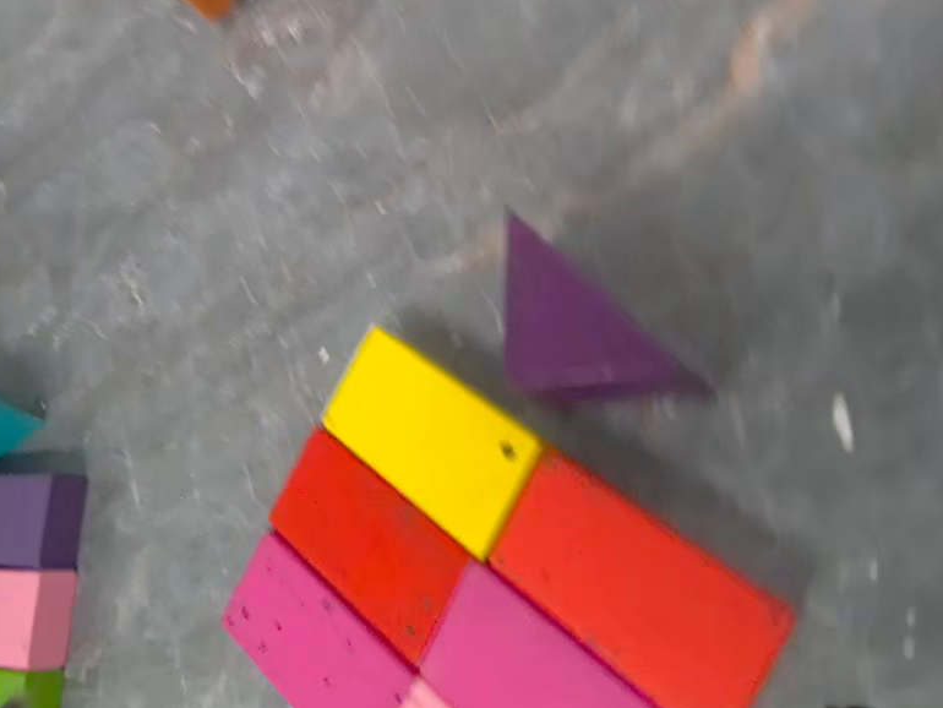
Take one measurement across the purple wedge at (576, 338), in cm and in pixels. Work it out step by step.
True span ~ 2.8 cm
Edge pixels: (525, 394), (614, 297)
Span in the image = sqrt((614 - 525)**2 + (394 - 297)**2) = 132 px
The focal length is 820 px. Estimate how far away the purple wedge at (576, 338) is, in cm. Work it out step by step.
Distance from the camera = focal length * true span / span in the image = 820 * 2.8 / 132 = 17.4 cm
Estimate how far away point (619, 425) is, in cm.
20.4
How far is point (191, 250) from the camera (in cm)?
30.2
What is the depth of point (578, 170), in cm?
22.7
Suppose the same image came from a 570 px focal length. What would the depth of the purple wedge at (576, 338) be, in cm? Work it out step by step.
Distance from the camera = focal length * true span / span in the image = 570 * 2.8 / 132 = 12.1 cm
